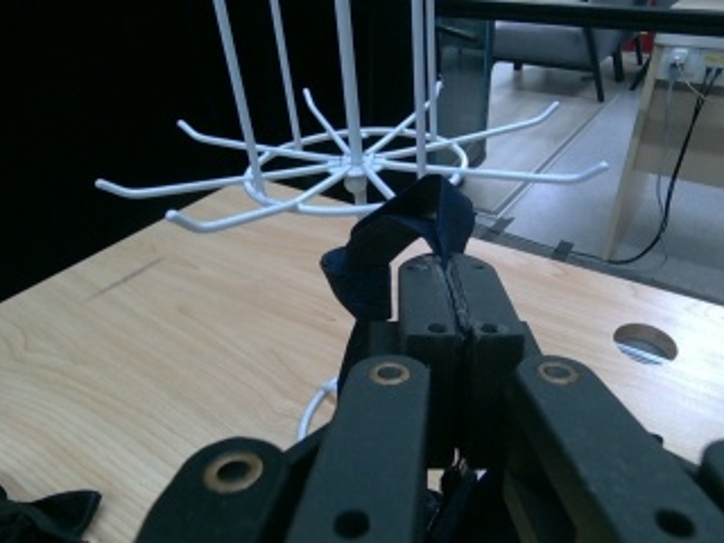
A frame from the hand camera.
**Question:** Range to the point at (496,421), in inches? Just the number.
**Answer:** 3.2

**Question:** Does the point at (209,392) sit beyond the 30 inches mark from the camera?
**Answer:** No.

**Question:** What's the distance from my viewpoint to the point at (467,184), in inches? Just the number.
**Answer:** 83.5

